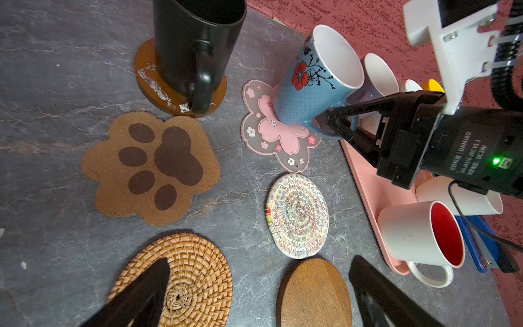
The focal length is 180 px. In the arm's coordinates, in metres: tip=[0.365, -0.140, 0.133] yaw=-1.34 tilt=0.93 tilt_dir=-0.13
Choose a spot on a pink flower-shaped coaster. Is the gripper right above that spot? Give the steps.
Pink flower-shaped coaster: pixel (280, 142)
Going straight down, the gripper lands at: (209, 255)
Error right in the picture: about 0.094 m
Error up in the picture: about 0.144 m
Picture right, in the arm's axes = (cos(yaw), sin(yaw)) = (cos(-1.34), sin(-1.34)) = (0.229, -0.973)
Picture up, in the arm's axes = (-sin(yaw), cos(yaw)) = (0.973, 0.229)
Move = error right * picture right + error up * picture up = 0.094 * (0.229, -0.973) + 0.144 * (0.973, 0.229) = (0.162, -0.058) m
Target = tip + move = (0.365, -0.140) + (0.162, -0.058) = (0.527, -0.198) m
Distance to move = sqrt(0.162^2 + (-0.058)^2) = 0.172 m
Lined up (within 0.02 m)? 0.172 >= 0.02, so no
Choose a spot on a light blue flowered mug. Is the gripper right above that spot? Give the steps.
Light blue flowered mug: pixel (306, 99)
Going straight down, the gripper lands at: (209, 255)
Error right in the picture: about 0.083 m
Error up in the picture: about 0.159 m
Picture right, in the arm's axes = (cos(yaw), sin(yaw)) = (cos(-1.34), sin(-1.34)) = (0.229, -0.973)
Picture up, in the arm's axes = (-sin(yaw), cos(yaw)) = (0.973, 0.229)
Move = error right * picture right + error up * picture up = 0.083 * (0.229, -0.973) + 0.159 * (0.973, 0.229) = (0.174, -0.044) m
Target = tip + move = (0.365, -0.140) + (0.174, -0.044) = (0.539, -0.184) m
Distance to move = sqrt(0.174^2 + (-0.044)^2) = 0.179 m
Lined up (within 0.02 m)? 0.179 >= 0.02, so no
